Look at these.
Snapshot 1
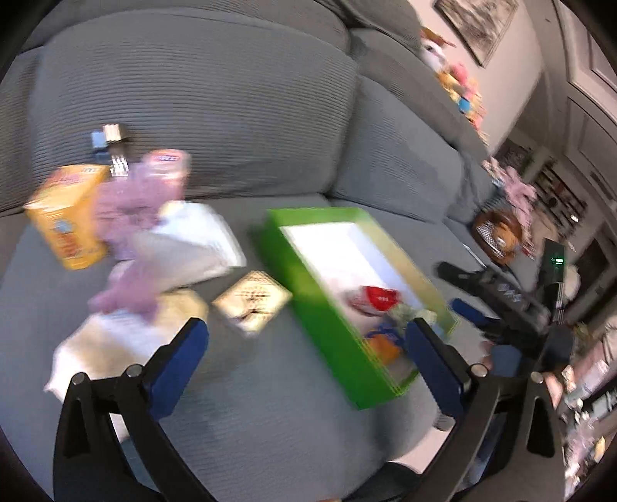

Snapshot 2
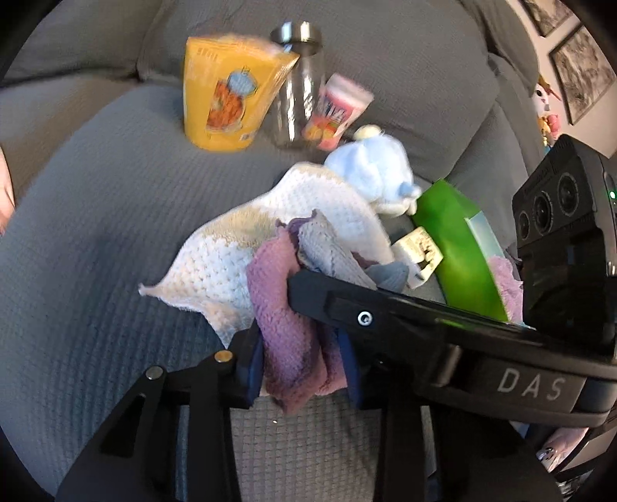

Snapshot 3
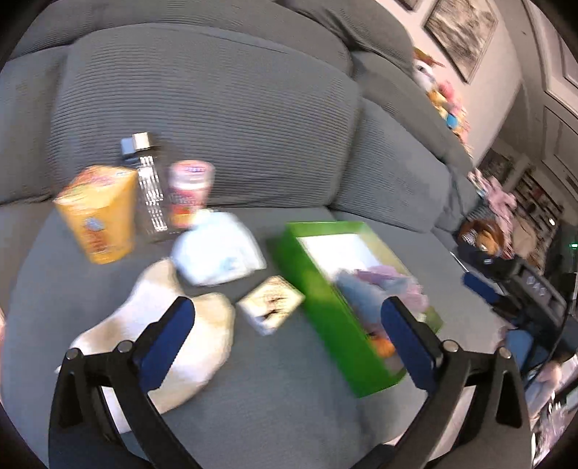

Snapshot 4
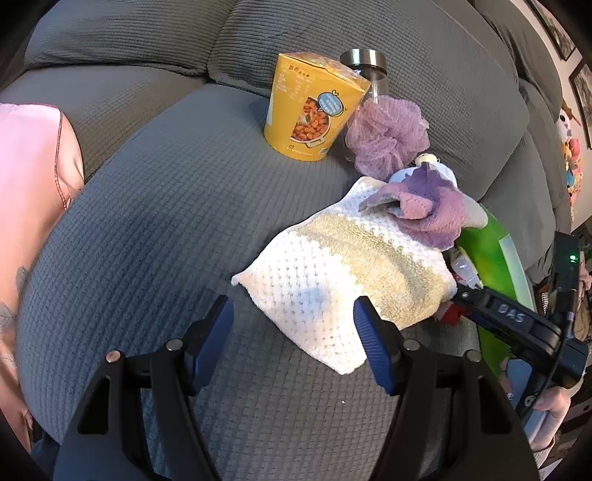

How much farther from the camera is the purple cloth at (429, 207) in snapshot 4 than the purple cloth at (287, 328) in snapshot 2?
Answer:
61 mm.
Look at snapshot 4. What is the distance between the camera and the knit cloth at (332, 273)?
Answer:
Approximately 159 mm.
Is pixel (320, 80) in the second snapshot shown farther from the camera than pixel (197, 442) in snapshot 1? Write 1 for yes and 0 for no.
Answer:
1
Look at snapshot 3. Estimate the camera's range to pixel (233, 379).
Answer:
Approximately 205 mm.
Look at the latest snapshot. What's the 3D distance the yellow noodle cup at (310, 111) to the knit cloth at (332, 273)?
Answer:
Approximately 165 mm.
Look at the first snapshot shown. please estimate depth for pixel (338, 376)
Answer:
Approximately 245 mm.
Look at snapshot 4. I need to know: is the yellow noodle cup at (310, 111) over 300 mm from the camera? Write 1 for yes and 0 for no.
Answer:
0
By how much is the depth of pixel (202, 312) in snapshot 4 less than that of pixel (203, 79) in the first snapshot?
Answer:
129 mm.
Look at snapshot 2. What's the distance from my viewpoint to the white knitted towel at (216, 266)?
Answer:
Approximately 131 mm.
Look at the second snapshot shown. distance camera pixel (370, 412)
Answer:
Approximately 149 mm.
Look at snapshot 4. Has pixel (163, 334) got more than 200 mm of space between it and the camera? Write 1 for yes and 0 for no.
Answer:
0
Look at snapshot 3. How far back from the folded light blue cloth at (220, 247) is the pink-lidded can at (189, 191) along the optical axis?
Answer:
Approximately 51 mm.
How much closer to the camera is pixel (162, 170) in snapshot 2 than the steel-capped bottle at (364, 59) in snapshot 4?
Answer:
47 mm.
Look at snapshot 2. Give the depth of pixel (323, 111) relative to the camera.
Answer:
Approximately 273 mm.
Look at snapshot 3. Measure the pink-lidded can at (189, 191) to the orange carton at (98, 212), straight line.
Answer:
Approximately 148 mm.
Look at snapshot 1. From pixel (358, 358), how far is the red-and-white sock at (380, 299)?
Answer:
Approximately 121 mm.
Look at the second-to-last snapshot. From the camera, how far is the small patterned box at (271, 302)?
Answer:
Approximately 275 mm.
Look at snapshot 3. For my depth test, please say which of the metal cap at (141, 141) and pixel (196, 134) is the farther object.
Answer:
Pixel (196, 134).
